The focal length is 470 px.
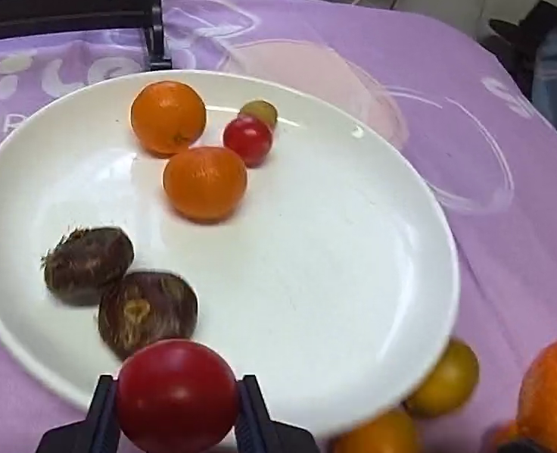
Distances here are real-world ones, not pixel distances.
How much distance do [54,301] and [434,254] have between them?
19.9 cm

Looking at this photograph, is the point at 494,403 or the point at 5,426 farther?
the point at 494,403

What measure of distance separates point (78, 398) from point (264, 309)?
10.4 cm

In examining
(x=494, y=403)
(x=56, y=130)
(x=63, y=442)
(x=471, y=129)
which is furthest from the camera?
(x=471, y=129)

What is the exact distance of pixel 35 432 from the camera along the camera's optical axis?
15.8 cm

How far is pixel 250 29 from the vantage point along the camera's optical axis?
429mm

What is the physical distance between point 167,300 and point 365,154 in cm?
17.8

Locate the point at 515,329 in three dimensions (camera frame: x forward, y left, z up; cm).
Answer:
(26.1, -15.2, -5.8)

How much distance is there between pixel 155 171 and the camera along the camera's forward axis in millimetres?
273

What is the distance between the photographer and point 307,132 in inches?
12.53

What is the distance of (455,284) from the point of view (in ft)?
0.741

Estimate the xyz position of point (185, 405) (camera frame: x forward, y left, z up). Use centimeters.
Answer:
(9.6, 2.0, -3.9)

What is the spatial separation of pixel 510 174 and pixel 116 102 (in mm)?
319

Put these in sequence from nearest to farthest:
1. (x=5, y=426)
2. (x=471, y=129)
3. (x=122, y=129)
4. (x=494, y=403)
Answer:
(x=5, y=426) < (x=494, y=403) < (x=122, y=129) < (x=471, y=129)

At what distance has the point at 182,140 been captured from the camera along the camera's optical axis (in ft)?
0.889

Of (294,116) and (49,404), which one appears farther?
(294,116)

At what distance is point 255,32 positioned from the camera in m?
0.427

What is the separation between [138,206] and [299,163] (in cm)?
11.3

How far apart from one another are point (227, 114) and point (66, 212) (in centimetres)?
13.3

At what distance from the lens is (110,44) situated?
37.4 centimetres

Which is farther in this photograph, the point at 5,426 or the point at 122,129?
the point at 122,129

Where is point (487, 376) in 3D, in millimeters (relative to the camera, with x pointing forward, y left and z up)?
(235, -122, -79)

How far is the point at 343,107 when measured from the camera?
364 millimetres
